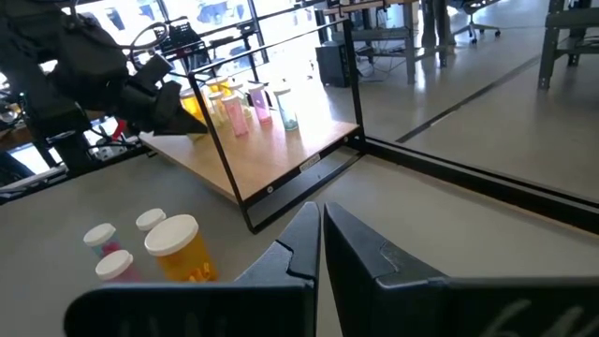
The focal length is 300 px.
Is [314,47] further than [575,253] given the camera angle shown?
Yes

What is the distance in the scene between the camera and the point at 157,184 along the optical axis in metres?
0.509

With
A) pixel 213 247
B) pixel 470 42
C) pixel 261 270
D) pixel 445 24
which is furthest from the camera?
pixel 470 42

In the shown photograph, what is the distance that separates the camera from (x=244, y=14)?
3679mm

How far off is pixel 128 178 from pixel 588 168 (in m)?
1.927

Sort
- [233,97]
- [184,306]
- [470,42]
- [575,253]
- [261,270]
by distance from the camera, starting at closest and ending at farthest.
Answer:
[184,306], [261,270], [575,253], [233,97], [470,42]

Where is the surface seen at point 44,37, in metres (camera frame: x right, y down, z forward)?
(-0.324, -0.165, 0.387)

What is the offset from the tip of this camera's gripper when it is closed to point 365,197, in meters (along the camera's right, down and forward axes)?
(0.069, 0.017, 0.245)

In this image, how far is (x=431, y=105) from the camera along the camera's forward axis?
2.528 m

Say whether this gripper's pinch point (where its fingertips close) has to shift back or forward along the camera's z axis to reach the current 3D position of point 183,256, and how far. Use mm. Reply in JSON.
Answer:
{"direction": "forward", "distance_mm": 148}

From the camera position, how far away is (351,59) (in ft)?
1.249

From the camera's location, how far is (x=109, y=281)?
0.248 meters

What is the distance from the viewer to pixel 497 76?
270.6 cm

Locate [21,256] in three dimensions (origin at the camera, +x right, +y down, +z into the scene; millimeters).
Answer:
(-379, 124, 415)

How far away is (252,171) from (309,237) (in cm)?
30.3

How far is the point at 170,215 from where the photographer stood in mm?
418

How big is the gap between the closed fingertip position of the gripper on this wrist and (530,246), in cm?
23.2

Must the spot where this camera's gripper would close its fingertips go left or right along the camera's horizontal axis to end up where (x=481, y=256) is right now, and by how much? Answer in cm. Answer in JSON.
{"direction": "right", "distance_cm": 14.2}

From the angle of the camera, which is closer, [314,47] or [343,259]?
[343,259]

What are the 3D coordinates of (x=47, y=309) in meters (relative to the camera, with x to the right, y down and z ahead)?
(-0.260, 0.149, 0.314)

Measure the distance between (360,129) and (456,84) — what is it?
9.224 feet

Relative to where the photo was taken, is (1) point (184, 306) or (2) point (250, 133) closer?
(1) point (184, 306)

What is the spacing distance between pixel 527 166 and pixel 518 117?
0.630 m

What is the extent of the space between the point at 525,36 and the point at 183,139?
4262 millimetres

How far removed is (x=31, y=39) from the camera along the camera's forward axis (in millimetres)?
386

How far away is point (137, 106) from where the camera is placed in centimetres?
43.6

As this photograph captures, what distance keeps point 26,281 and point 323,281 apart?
0.364m
